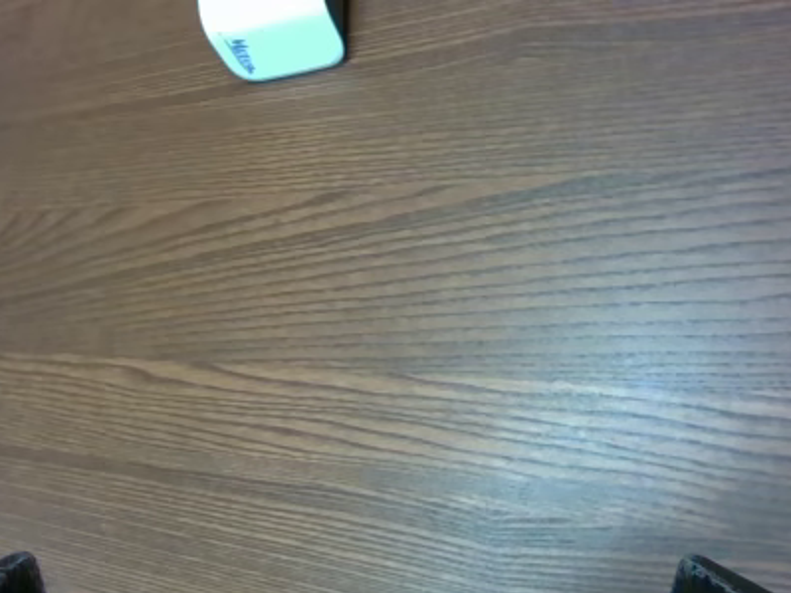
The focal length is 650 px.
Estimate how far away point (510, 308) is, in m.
0.371
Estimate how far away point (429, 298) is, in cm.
39.0
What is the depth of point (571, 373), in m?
0.351
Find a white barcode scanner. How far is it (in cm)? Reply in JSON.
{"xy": [276, 38], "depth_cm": 42.5}
